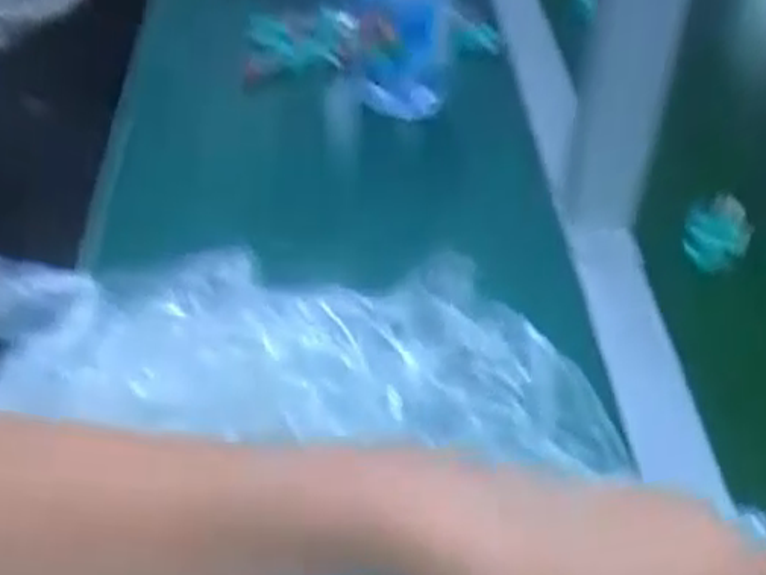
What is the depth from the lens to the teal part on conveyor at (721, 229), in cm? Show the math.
Edges: (717, 194), (717, 272)
True span across the view ≈ 5.2 cm
Span in the image = 272 − 194 = 78 px
Focal length ≈ 1010 px
Distance from the camera = focal length × true span / span in the image = 1010 × 5.2 / 78 = 67.3 cm
